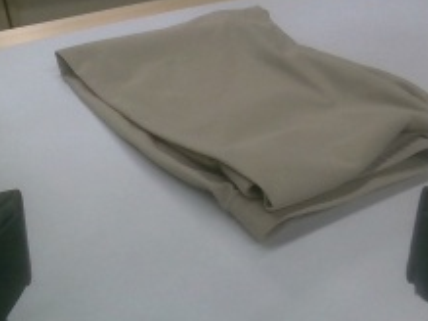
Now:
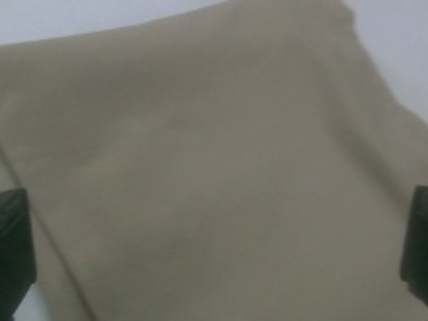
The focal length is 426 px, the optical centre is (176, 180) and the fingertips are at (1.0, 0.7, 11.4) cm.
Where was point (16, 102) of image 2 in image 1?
[89, 64]
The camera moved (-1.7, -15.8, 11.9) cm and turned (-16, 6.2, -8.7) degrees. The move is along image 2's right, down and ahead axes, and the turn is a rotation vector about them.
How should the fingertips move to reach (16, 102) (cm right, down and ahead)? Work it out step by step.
Same point in image 1: (89, 64)
Lens distortion: small
With the camera's turn undone = (89, 64) rotated by (16, -6.2, 8.7) degrees = (56, -102)
Shift in y = -102 - 102 = -204 px
Pixels from centre = -102 - 180 = -282 px
Depth = (focal length · move down - pixels from centre · move ahead) / shift = (426 · (-15.8) - (-282) · 11.9) / (-204) = (-6730.8 - (-3355.8)) / (-204) = -3375 / (-204) = 16.5 cm
Right of the camera = (x - centre x) · depth / focal length = (16 - 176) · 16.5 / 426 = -6.2 cm
Down from the camera = (y - centre y) · depth / focal length = (102 - 180) · 16.5 / 426 = -3.0 cm
From the fingertips = (right, down, depth) - fingertips = (-6.2, -3.0, 16.5) - (1.0, 0.7, 11.4) = (-7.2, -3.7, 5.1) cm
Between the fingers? no
